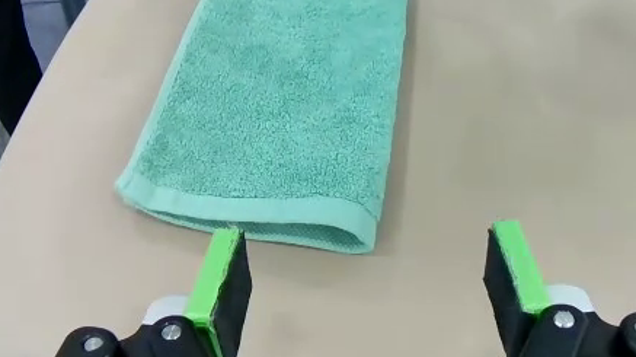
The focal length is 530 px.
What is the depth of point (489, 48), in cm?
42.3
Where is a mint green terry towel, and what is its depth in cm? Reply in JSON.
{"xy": [269, 130], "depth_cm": 35.8}
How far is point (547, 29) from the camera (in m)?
0.444
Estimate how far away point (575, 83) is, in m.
0.407
